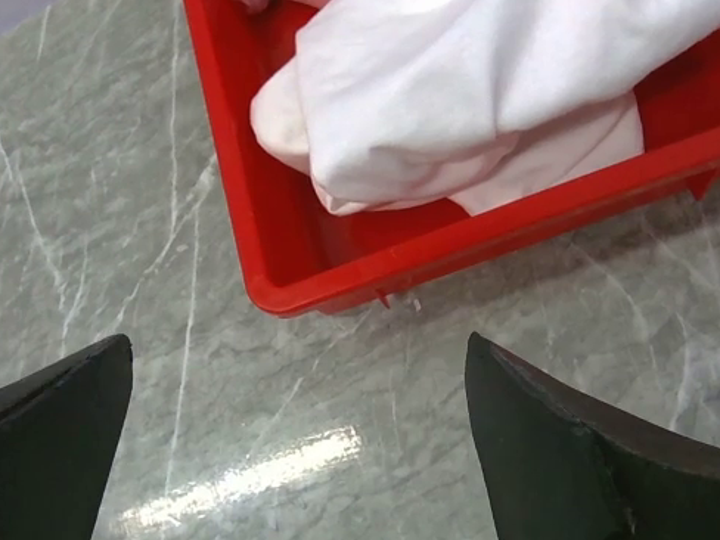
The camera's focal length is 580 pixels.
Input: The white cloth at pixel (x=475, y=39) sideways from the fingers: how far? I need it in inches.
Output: right: 3
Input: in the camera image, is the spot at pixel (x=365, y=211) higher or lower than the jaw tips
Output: higher
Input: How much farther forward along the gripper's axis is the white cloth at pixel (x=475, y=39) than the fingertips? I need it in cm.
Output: 16
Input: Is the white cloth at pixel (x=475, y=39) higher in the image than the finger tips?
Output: yes
